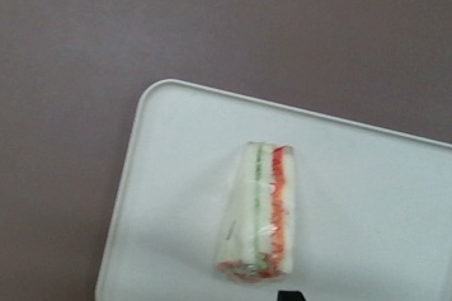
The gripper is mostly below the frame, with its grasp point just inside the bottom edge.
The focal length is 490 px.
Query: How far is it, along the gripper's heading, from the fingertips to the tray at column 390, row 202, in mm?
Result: 349 millimetres
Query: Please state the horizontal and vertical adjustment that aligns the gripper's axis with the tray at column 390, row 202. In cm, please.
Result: 24.6 centimetres to the right and 7.4 centimetres down
